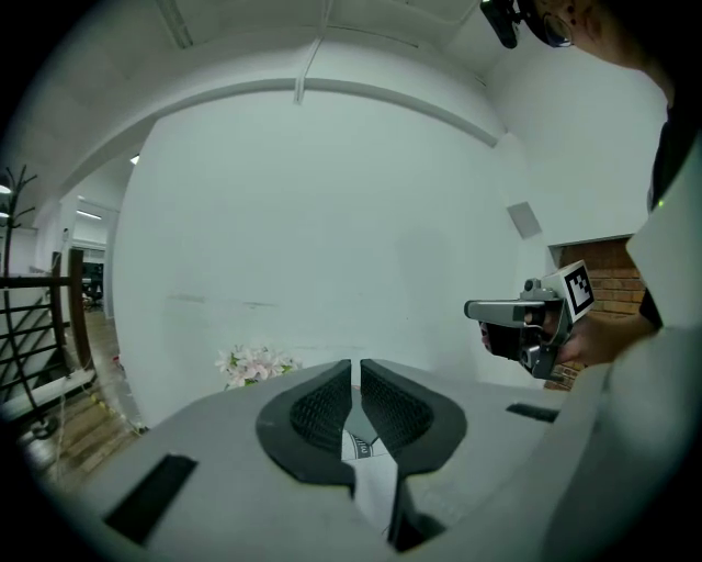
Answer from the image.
Measured from the camera, the surface at (468, 335) is 68 cm away.
Going straight from the surface at (382, 368) to the surface at (382, 292) covers 54 cm.
Looking through the camera, the surface at (382, 292) is about 62 cm away.
The z-distance from the camera to the surface at (470, 335) is 68 cm.
The surface at (382, 368) sits 9 cm from the camera.
